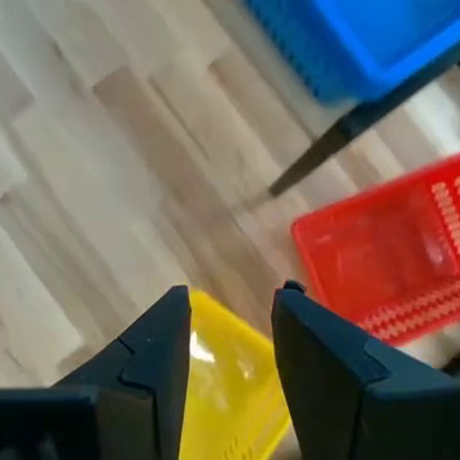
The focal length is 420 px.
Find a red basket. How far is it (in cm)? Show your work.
Pixel: (412, 257)
Endpoints: (382, 186), (439, 327)
Apparent span = sqrt((439 - 382)**2 + (327 - 186)**2) = 152 px
Physical span ~ 12.7 cm
Depth = focal length * physical span / apparent span = 420 * 12.7 / 152 = 35.1 cm
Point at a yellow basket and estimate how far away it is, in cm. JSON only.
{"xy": [235, 410], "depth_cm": 34.8}
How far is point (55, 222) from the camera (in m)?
0.357
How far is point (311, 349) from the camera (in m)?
0.079
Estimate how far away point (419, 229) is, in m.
0.364
